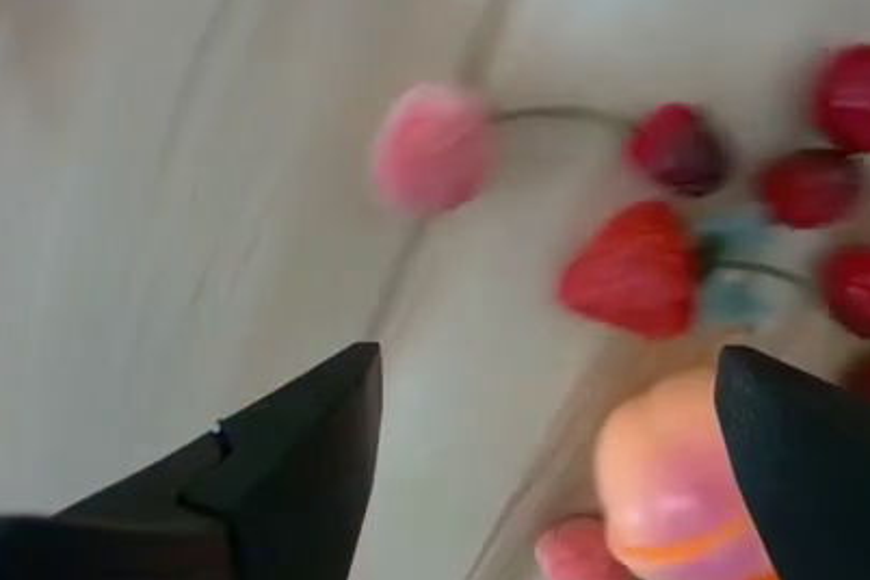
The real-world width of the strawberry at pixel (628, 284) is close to 2.8 centimeters.
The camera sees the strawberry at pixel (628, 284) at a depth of 16.5 centimeters.
